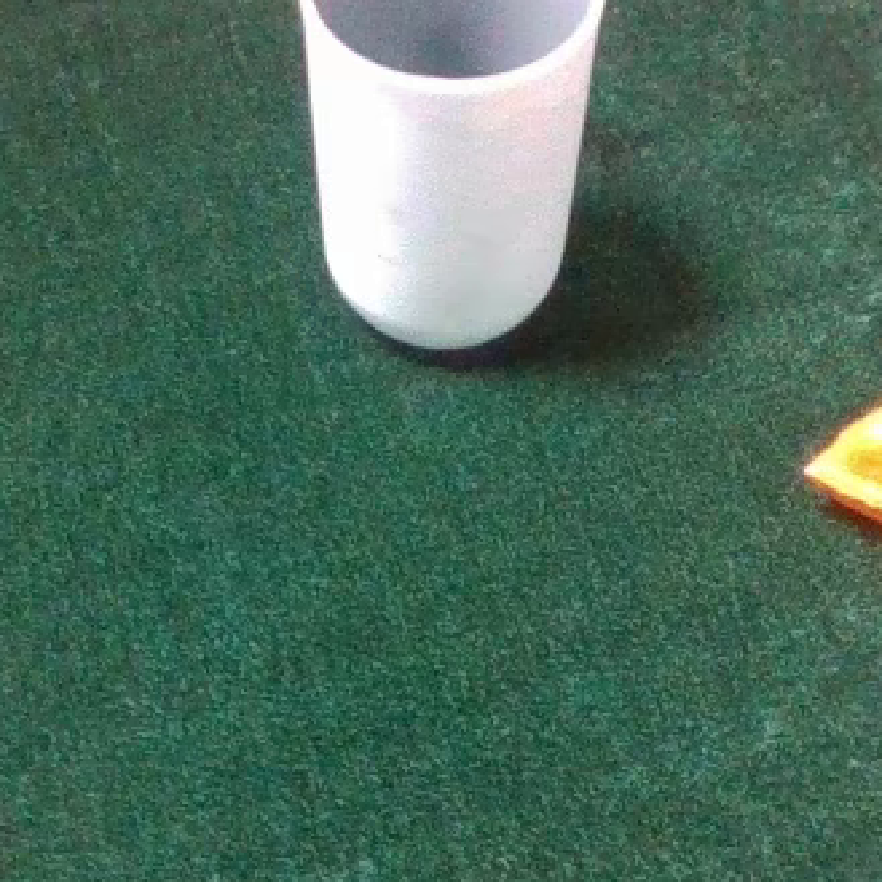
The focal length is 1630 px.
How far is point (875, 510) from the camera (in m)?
0.418
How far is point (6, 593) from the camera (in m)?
0.423
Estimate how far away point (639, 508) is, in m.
0.435
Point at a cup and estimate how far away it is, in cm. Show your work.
Pixel: (454, 127)
Opposite edges: (312, 131), (583, 131)
Span in pixels = 583 - 312 = 271 px
True span ≈ 6.8 cm
Depth = focal length × true span / span in pixels = 1630 × 6.8 / 271 = 40.9 cm
